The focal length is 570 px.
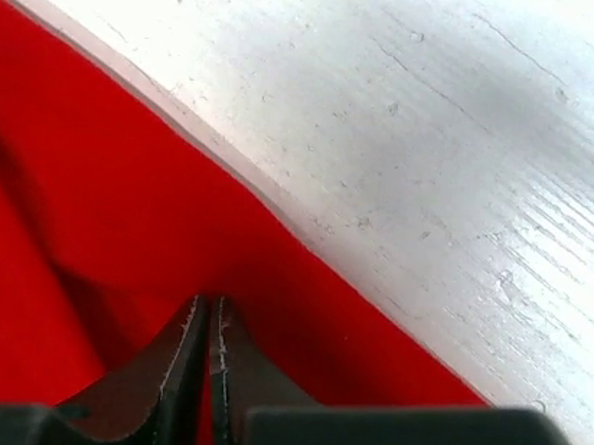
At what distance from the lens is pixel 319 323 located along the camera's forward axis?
0.136 meters

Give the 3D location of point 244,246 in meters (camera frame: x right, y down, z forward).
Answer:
(-0.013, 0.006, 0.139)

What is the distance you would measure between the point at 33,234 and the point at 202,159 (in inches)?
2.25

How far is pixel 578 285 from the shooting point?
4.98 inches

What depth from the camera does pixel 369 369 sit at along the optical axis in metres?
0.134

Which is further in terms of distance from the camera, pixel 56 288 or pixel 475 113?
pixel 56 288

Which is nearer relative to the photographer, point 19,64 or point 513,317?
point 513,317

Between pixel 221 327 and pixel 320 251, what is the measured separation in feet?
0.117

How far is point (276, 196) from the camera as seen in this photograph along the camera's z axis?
0.468ft

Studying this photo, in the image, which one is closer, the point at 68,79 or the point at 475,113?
the point at 475,113

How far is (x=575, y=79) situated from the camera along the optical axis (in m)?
0.123

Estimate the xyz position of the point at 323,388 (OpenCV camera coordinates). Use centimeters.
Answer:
(0.6, 4.1, 13.9)

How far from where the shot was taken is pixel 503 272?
0.427 ft

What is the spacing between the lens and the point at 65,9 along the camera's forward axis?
0.154 metres

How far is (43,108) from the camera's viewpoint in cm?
15.1

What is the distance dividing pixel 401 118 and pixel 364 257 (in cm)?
3.3

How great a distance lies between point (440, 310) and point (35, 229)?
0.112 meters

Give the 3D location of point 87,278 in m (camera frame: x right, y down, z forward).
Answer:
(-0.059, 0.016, 0.152)

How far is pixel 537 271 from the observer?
0.128 m

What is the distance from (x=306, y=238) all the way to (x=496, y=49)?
0.059 metres

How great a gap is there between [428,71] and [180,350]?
0.267 ft
